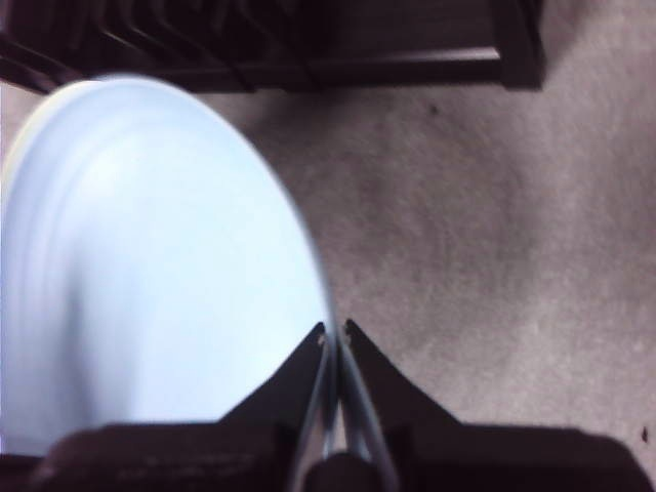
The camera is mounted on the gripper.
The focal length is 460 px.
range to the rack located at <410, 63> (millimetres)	225
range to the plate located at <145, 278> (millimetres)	206
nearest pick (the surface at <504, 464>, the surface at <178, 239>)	surface at <504, 464>
